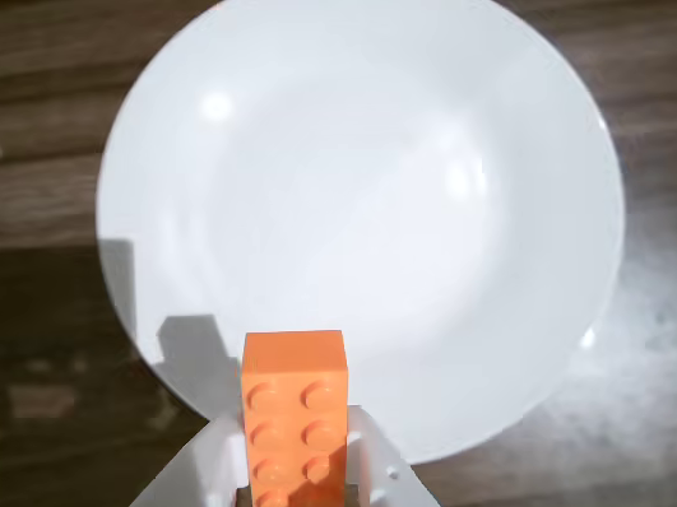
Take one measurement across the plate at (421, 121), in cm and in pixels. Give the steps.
True size ~ 18.2 cm
Edges: (106, 148), (619, 262)
Size in the image = sqrt((619 - 106)**2 + (262 - 148)**2) = 526 px
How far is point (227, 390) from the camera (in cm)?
15.4
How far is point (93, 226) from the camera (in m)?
0.185
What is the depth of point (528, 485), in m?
0.154
